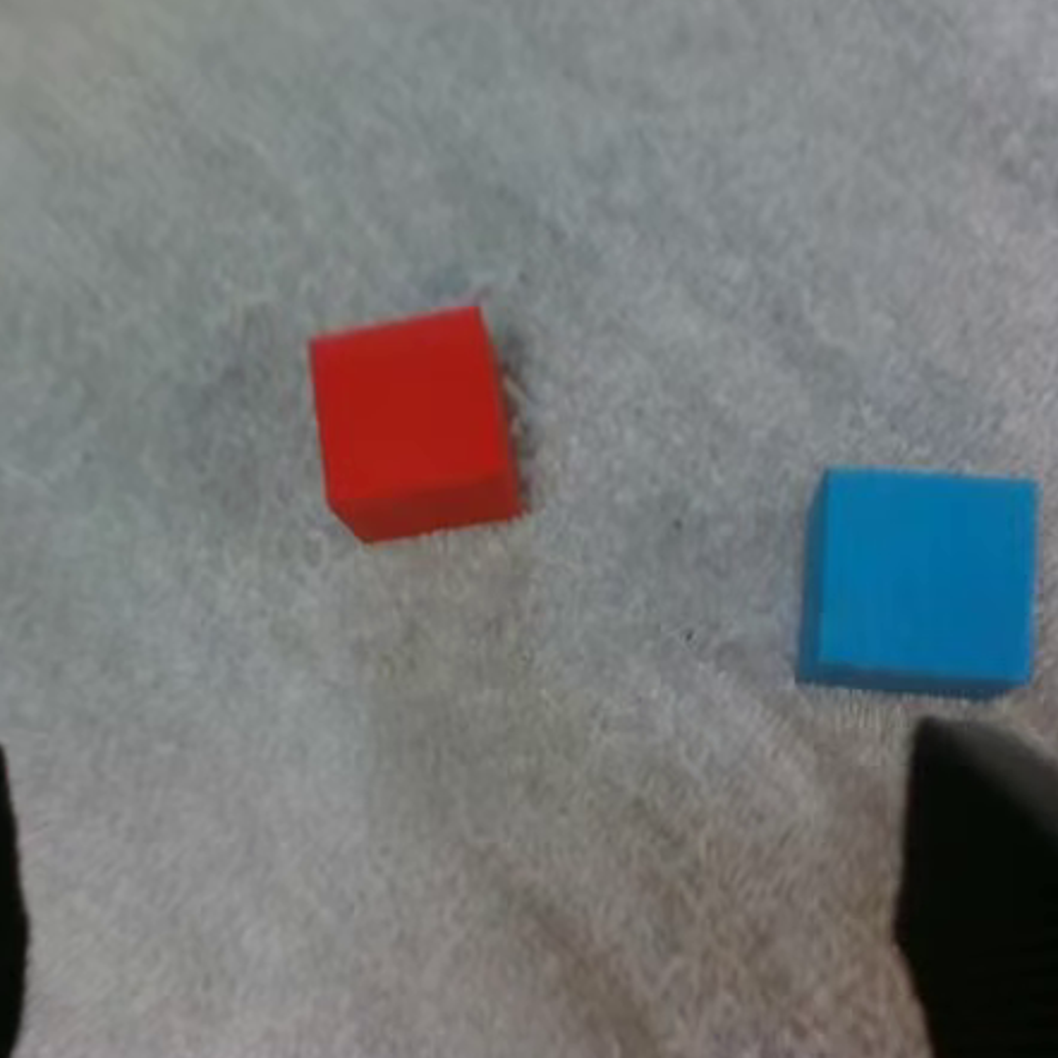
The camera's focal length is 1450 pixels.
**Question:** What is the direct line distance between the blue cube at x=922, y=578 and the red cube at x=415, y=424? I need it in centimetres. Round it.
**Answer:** ~10 cm

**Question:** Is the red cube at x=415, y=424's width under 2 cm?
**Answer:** no

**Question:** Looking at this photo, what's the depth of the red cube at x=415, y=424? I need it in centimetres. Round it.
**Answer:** ~30 cm

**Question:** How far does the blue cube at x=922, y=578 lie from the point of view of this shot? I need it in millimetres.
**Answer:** ~269 mm

